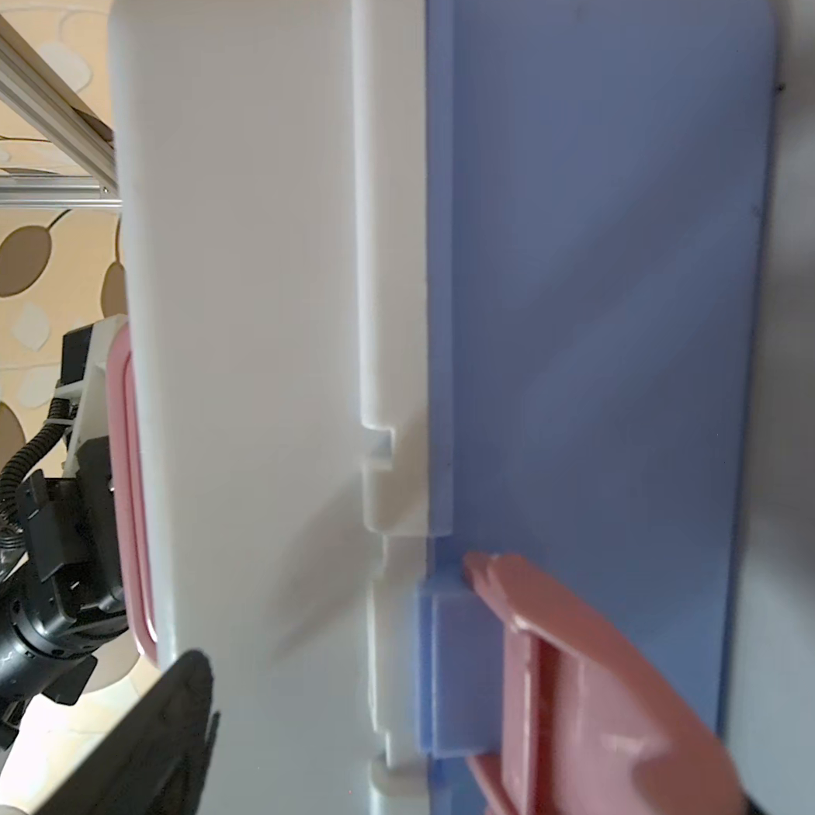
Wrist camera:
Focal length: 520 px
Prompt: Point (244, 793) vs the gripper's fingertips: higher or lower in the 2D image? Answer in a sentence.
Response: Point (244, 793) is lower in the 2D image.

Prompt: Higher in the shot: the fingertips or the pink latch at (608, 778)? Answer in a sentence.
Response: In the shot, the fingertips appear higher than the pink latch at (608, 778).

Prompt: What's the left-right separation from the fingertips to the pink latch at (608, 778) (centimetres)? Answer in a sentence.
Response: To be in line with the pink latch at (608, 778), the fingertips should slide 2.7 cm right.

